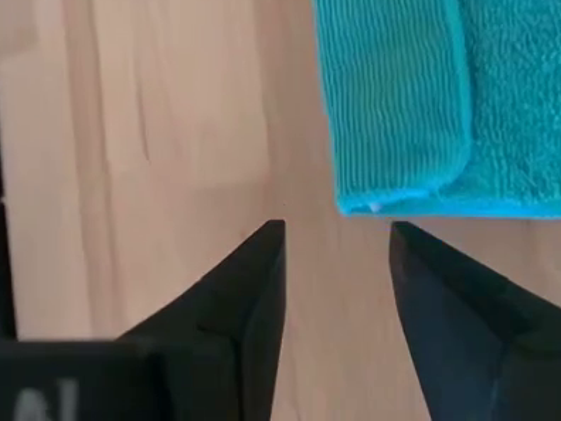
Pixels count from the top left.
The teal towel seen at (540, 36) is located 9.1 centimeters from the end effector's fingertips.
